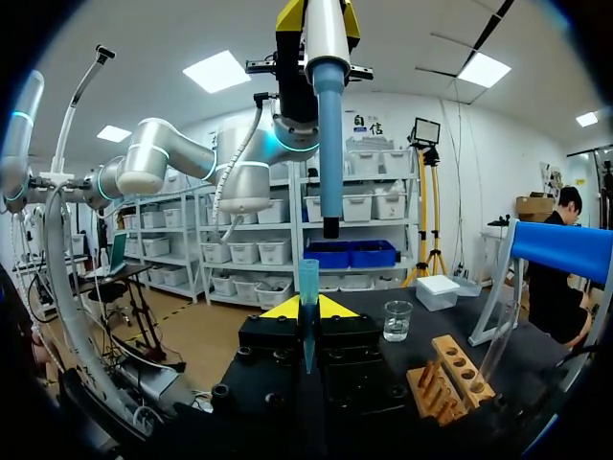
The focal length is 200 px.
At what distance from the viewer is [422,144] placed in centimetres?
149.3

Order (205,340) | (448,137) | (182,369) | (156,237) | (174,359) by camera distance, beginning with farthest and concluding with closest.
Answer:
(156,237) → (448,137) → (205,340) → (174,359) → (182,369)

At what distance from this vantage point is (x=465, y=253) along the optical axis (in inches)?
82.45

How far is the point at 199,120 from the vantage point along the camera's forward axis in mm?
2593

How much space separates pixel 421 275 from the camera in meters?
1.612

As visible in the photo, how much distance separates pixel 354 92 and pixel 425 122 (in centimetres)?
129.3

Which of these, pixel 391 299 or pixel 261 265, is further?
pixel 261 265

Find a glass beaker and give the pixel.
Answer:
(397,320)

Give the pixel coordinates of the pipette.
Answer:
[330, 145]

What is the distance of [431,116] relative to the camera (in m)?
2.083

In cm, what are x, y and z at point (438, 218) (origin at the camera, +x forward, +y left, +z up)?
(177.6, -130.7, 5.2)

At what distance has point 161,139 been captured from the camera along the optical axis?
354mm

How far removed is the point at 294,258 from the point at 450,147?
95.34 inches

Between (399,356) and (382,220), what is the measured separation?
1.509 metres

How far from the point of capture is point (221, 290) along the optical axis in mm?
2143

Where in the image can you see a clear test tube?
(498,351)

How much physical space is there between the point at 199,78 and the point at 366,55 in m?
1.796

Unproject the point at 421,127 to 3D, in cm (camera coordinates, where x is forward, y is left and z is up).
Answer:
(139.1, -94.7, 81.8)

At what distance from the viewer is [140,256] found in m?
2.283
